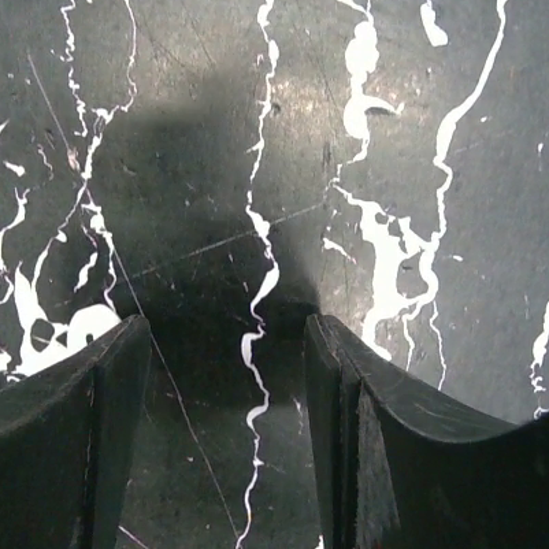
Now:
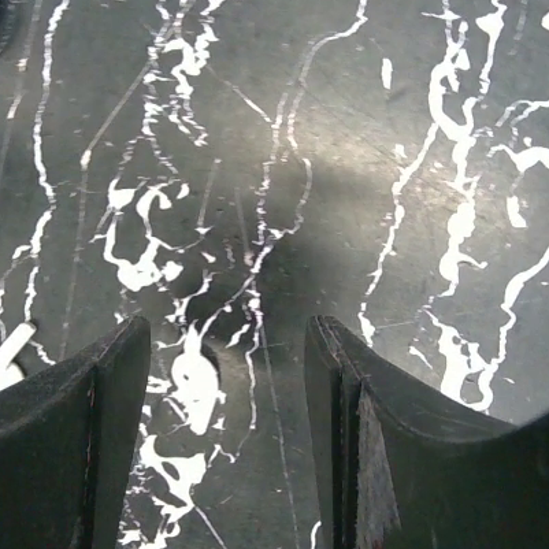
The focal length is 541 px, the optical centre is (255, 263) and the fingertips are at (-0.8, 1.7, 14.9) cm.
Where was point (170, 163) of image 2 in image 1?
out of view
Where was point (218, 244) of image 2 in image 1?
[23, 146]
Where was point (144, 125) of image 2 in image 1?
out of view
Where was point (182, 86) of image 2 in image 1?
out of view
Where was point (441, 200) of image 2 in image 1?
[328, 23]
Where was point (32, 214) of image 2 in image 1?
out of view
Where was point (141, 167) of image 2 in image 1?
out of view
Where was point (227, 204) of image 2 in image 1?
[22, 84]
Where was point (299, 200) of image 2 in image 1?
[125, 58]
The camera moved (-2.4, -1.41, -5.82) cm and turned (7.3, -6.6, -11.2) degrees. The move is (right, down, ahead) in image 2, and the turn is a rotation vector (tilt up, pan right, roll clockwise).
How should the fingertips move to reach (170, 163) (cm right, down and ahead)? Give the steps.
Same point in image 1: out of view, so can't triangulate
Estimated depth ≈ 20.3 cm
Right of the camera = (x - centre x) * depth / focal length = (170 - 255) * 20.3 / 541 = -3.2 cm
Down from the camera = (y - centre y) * depth / focal length = (163 - 263) * 20.3 / 541 = -3.8 cm
From the fingertips = (right, down, depth) - fingertips = (-3.2, -3.8, 20.3) - (-0.8, 1.7, 14.9) = (-2.4, -5.5, 5.4) cm
Between the fingers? no
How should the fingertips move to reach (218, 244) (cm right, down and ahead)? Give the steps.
Same point in image 1: (23, 146)
Lens distortion: small
Corrected for the turn = (23, 146) rotated by (-7.3, 6.6, 11.2) degrees = (116, 185)
Disparity in x = 116 - 218 = -102 px
Pixels from centre = 116 - 255 = -139 px
Depth = (focal length * move right - pixels from centre * move ahead) / disparity = (541 * (-2.4) - (-139) * (-5.82)) / (-102) = (-1298.4 - 808.98) / (-102) = -2107.38 / (-102) = 20.7 cm
Right of the camera = (x - centre x) * depth / focal length = (218 - 255) * 20.7 / 541 = -1.4 cm
Down from the camera = (y - centre y) * depth / focal length = (244 - 263) * 20.7 / 541 = -0.7 cm
From the fingertips = (right, down, depth) - fingertips = (-1.4, -0.7, 20.7) - (-0.8, 1.7, 14.9) = (-0.6, -2.4, 5.8) cm
Between the fingers? no
